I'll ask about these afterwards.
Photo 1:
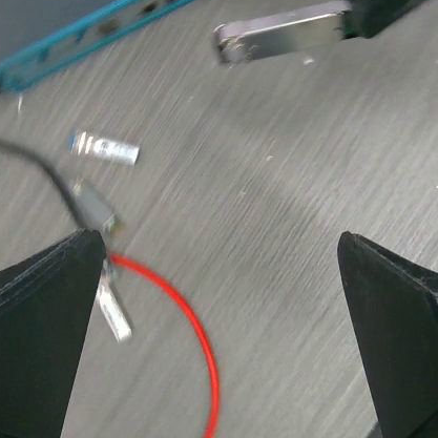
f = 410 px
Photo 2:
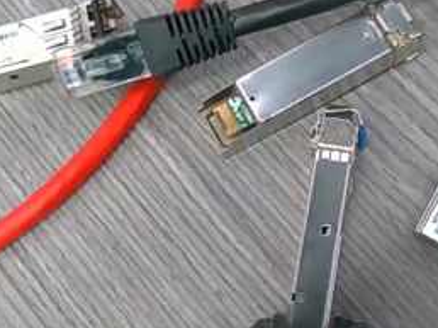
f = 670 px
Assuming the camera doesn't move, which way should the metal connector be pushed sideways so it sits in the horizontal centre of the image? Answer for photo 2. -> left
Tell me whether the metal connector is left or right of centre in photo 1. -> right
